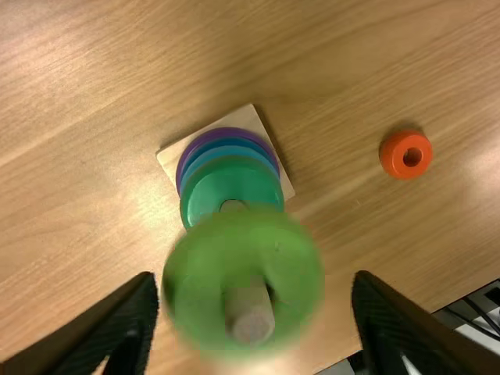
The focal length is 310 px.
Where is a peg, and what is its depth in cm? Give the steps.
Pixel: (251, 324)
Edges: (248, 286), (250, 345)
Size in pixels = √((250 − 248)² + (345 − 286)²) = 59 px
Actual size ≈ 1.6 cm
Depth = focal length × actual size ÷ size in pixels = 310 × 1.6 ÷ 59 = 8.4 cm
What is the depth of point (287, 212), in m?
0.279
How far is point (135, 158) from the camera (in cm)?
24.8
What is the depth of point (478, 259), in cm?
32.5
